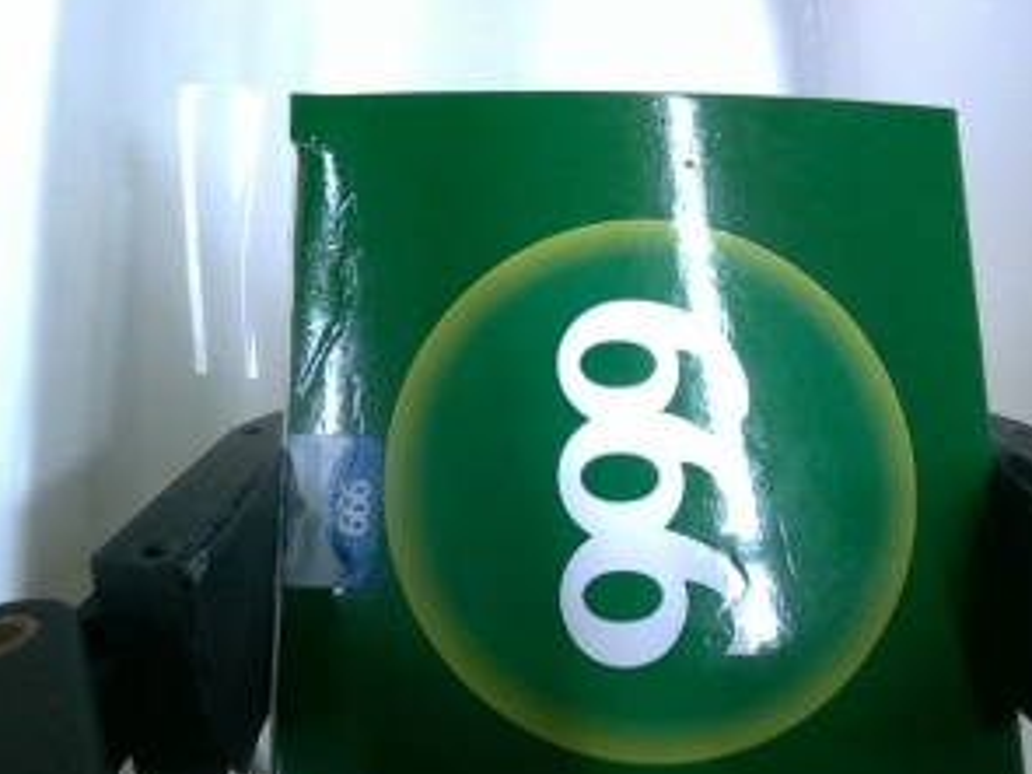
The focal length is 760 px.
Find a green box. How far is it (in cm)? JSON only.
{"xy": [641, 432], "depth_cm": 8.3}
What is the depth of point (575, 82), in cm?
22.4
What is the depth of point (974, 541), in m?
0.08
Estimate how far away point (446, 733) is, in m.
0.08
